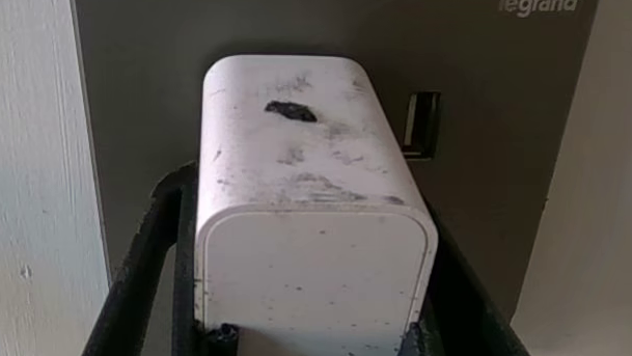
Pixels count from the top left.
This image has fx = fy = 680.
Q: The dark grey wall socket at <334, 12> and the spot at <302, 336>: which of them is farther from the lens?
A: The dark grey wall socket at <334, 12>
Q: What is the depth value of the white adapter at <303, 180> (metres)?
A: About 0.093 m
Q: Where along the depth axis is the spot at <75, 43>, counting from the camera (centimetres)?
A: About 13.0 cm
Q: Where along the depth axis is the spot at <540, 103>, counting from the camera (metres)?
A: About 0.141 m
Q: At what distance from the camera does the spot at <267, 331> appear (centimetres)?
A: About 9.6 cm
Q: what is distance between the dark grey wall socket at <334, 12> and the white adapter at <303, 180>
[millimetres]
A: About 46 mm
